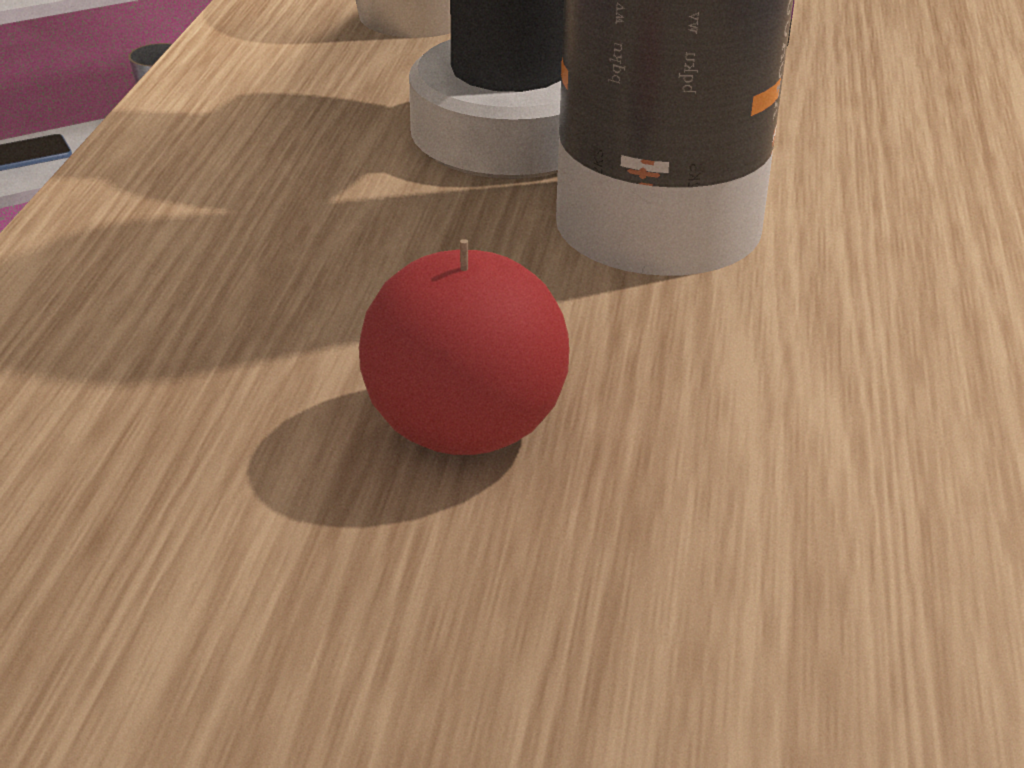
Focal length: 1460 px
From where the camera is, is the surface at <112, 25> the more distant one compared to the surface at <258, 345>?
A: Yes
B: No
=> A: Yes
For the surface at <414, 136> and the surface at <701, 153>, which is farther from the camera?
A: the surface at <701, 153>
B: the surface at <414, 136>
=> B: the surface at <414, 136>
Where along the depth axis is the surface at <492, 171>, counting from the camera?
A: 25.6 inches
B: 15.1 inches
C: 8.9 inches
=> A: 25.6 inches
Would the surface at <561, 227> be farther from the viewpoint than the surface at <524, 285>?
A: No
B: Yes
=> B: Yes
